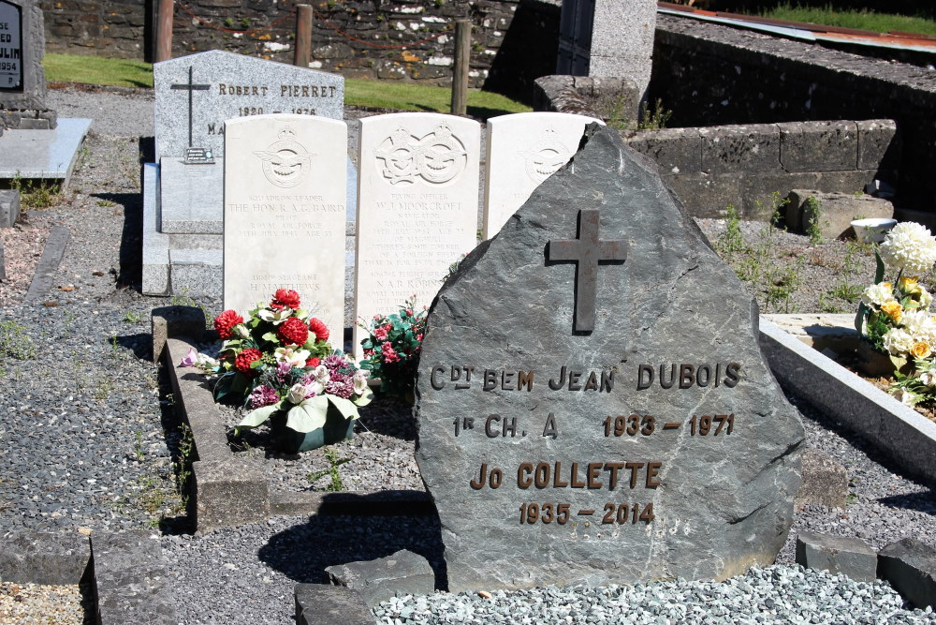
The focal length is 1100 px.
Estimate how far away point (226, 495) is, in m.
4.320
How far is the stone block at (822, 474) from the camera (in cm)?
478.1
